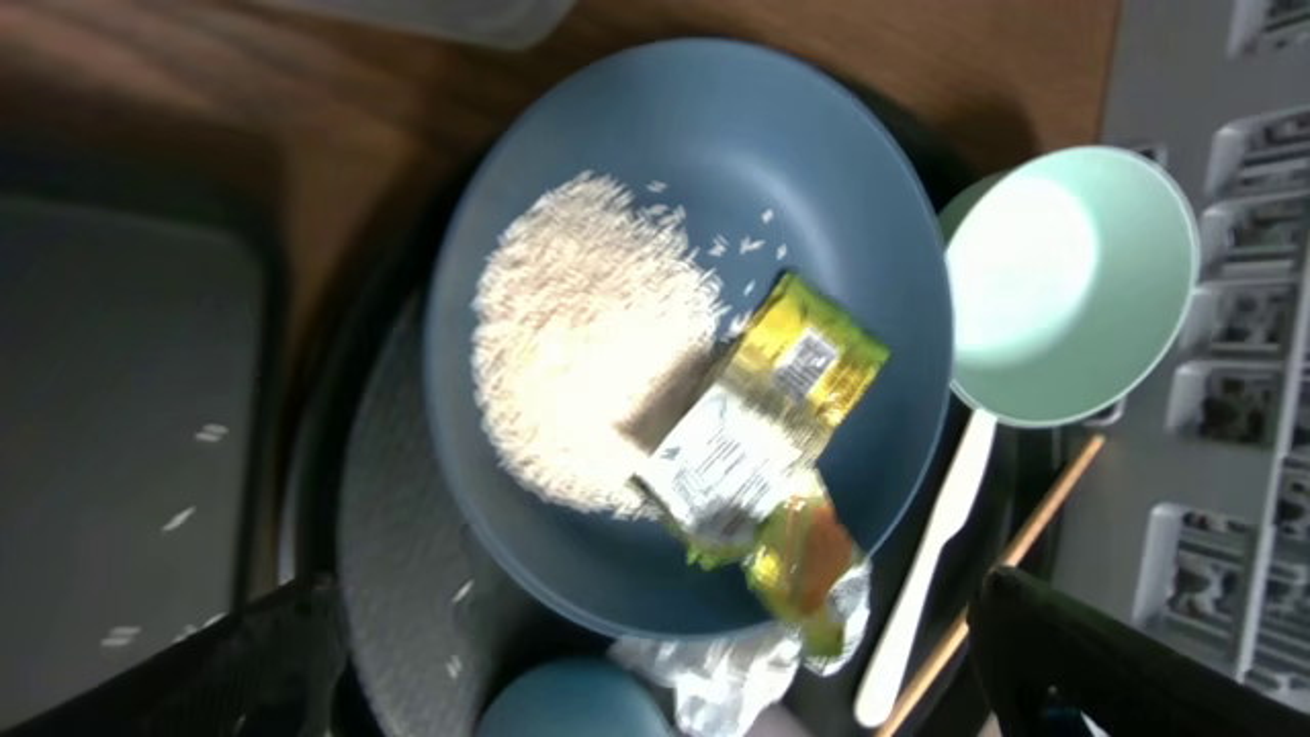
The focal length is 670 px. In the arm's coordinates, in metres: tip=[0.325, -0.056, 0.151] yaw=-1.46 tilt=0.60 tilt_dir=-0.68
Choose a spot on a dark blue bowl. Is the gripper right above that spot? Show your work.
Dark blue bowl: at (707, 115)
Spot straight below the gripper: (478, 455)
Offset right in the picture ≈ 0.083 m
Offset up in the picture ≈ 0.120 m
Picture right, in the arm's axes = (cos(yaw), sin(yaw)) = (cos(-1.46), sin(-1.46)) = (0.111, -0.994)
Picture up, in the arm's axes = (-sin(yaw), cos(yaw)) = (0.994, 0.111)
Move = offset right × picture right + offset up × picture up = 0.083 × (0.111, -0.994) + 0.120 × (0.994, 0.111) = (0.128, -0.069) m
Goal = tip + move = (0.325, -0.056) + (0.128, -0.069) = (0.453, -0.125) m
Length of the move = √(0.128² + (-0.069)²) = 0.145 m
Lined up (within 0.02 m)? 0.145 ≥ 0.02, so no
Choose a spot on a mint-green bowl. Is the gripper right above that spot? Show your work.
Mint-green bowl: at (1071, 232)
Spot straight below the gripper: (478, 455)
Offset right in the picture ≈ 0.271 m
Offset up in the picture ≈ 0.090 m
Picture right, in the arm's axes = (cos(yaw), sin(yaw)) = (cos(-1.46), sin(-1.46)) = (0.111, -0.994)
Picture up, in the arm's axes = (-sin(yaw), cos(yaw)) = (0.994, 0.111)
Move = offset right × picture right + offset up × picture up = 0.271 × (0.111, -0.994) + 0.090 × (0.994, 0.111) = (0.120, -0.259) m
Goal = tip + move = (0.325, -0.056) + (0.120, -0.259) = (0.445, -0.315) m
Length of the move = √(0.120² + (-0.259)²) = 0.285 m
Lined up (within 0.02 m)? 0.285 ≥ 0.02, so no
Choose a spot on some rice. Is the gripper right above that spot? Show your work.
Rice: at (598, 308)
Spot straight below the gripper: (478, 455)
Offset right in the picture ≈ 0.047 m
Offset up in the picture ≈ 0.049 m
Picture right, in the arm's axes = (cos(yaw), sin(yaw)) = (cos(-1.46), sin(-1.46)) = (0.111, -0.994)
Picture up, in the arm's axes = (-sin(yaw), cos(yaw)) = (0.994, 0.111)
Move = offset right × picture right + offset up × picture up = 0.047 × (0.111, -0.994) + 0.049 × (0.994, 0.111) = (0.054, -0.041) m
Goal = tip + move = (0.325, -0.056) + (0.054, -0.041) = (0.379, -0.097) m
Length of the move = √(0.054² + (-0.041)²) = 0.068 m
Lined up (within 0.02 m)? 0.068 ≥ 0.02, so no
